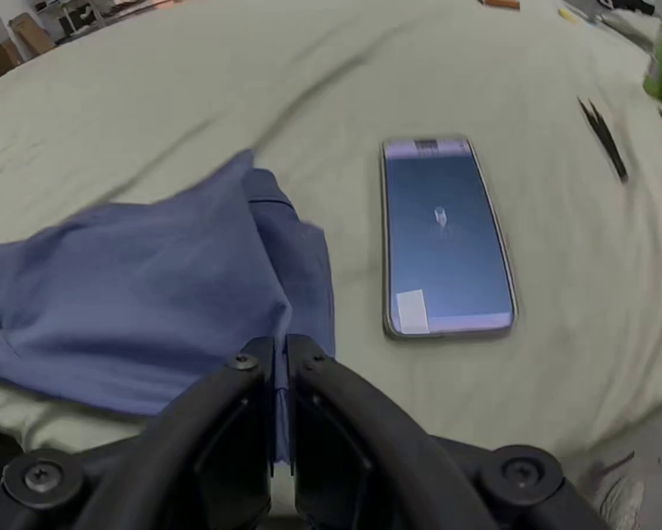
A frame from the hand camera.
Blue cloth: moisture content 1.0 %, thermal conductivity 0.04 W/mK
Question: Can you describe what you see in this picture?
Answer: Your black gripper is over a folded blue cloth on a pale sheet, with a phone lying to the right and a pair of dark pointed tweezers farther off.

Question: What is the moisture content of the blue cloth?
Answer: The moisture content of the blue cloth is 1.0 %.

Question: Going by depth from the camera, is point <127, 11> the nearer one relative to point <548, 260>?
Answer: nope

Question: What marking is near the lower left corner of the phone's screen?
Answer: A pale rectangular patch

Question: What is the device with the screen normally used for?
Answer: Making calls and using apps

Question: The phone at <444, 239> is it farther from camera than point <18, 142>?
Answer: nope

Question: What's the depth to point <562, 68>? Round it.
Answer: Close to 31 cm.

